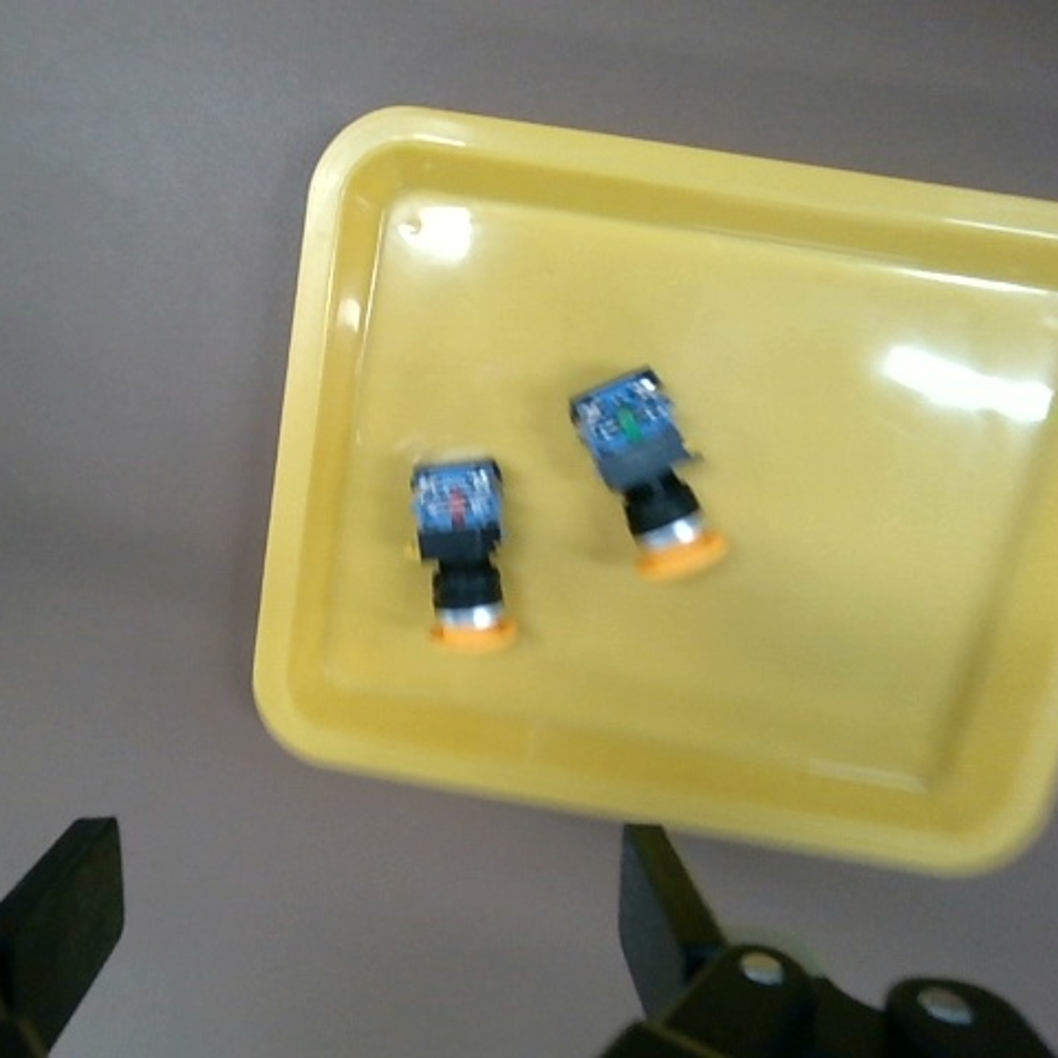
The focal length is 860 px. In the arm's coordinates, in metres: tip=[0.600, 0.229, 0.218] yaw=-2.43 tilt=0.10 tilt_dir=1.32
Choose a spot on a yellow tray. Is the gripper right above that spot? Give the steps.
Yellow tray: pixel (893, 362)
Where the gripper would land: (441, 600)
Gap right in the image: about 0.182 m
Gap up in the image: about 0.094 m
Image right, in the arm's axes = (cos(yaw), sin(yaw)) = (cos(-2.43), sin(-2.43)) = (-0.757, -0.653)
Image up, in the arm's axes = (-sin(yaw), cos(yaw)) = (0.653, -0.757)
Move = gap right * image right + gap up * image up = 0.182 * (-0.757, -0.653) + 0.094 * (0.653, -0.757) = (-0.076, -0.190) m
New position = tip + move = (0.600, 0.229) + (-0.076, -0.190) = (0.524, 0.039) m
Distance to move = sqrt((-0.076)^2 + (-0.190)^2) = 0.205 m
Lined up (within 0.02 m)? 0.205 >= 0.02, so no
